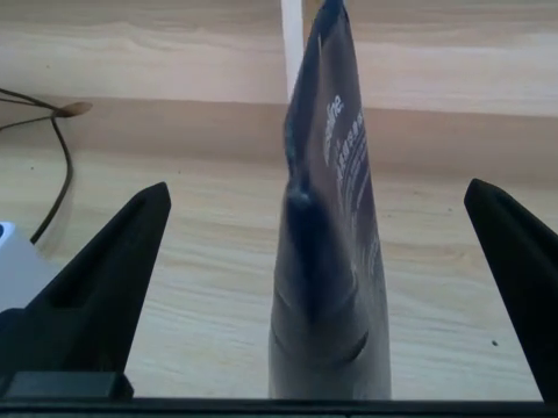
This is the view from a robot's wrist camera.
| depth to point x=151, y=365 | 23.4 centimetres |
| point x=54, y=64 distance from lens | 53.9 centimetres |
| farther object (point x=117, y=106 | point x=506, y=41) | point x=117, y=106 |
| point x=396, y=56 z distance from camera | 39.6 centimetres |
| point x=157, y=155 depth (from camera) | 42.2 centimetres |
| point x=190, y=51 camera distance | 46.9 centimetres |
